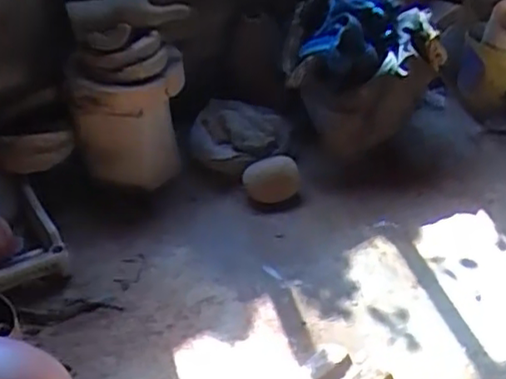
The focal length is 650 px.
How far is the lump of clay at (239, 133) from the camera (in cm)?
125.7
